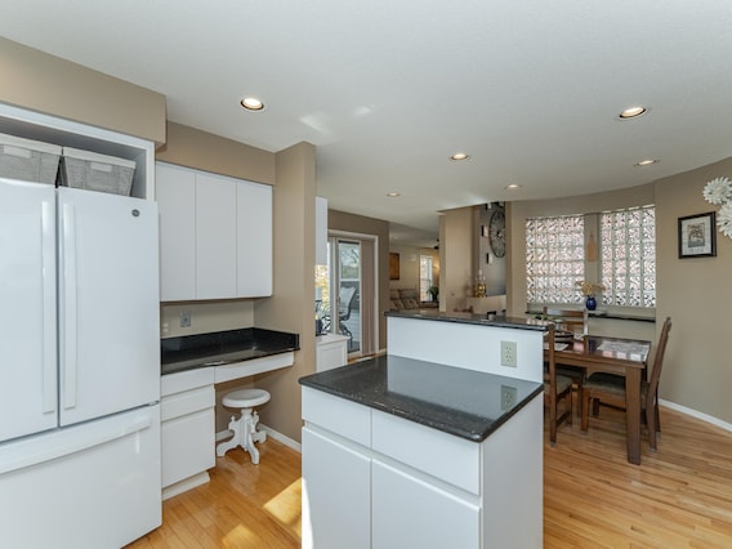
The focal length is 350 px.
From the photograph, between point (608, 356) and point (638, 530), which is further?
point (608, 356)

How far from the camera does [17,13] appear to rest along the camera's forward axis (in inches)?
57.6

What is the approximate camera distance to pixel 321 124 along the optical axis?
2492mm

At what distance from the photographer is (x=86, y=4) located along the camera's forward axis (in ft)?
4.62

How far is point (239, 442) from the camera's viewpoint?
2.83 m

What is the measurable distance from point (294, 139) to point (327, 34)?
4.14ft

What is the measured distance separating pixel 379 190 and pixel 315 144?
1571 mm

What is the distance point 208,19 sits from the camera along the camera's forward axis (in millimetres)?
1486

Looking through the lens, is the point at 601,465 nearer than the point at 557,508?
No

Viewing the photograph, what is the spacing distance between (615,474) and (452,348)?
71.5 inches

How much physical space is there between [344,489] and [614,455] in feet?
8.17

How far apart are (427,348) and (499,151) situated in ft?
6.54

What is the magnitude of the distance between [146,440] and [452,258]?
5.08m

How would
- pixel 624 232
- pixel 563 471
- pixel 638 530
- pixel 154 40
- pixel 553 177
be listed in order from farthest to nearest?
pixel 624 232
pixel 553 177
pixel 563 471
pixel 638 530
pixel 154 40

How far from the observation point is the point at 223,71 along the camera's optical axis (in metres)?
1.87

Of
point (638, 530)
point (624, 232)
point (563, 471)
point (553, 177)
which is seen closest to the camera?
point (638, 530)

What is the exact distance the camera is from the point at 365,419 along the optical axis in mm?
1462

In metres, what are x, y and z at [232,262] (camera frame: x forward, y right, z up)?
(2.82, -1.08, 0.10)

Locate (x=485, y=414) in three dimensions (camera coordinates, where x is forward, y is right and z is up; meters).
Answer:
(1.25, 0.42, -0.50)

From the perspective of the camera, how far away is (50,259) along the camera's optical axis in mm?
1616

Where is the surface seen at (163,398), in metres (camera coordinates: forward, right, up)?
(2.20, -1.28, -0.78)

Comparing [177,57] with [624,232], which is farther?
[624,232]

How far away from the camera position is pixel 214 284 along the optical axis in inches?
107
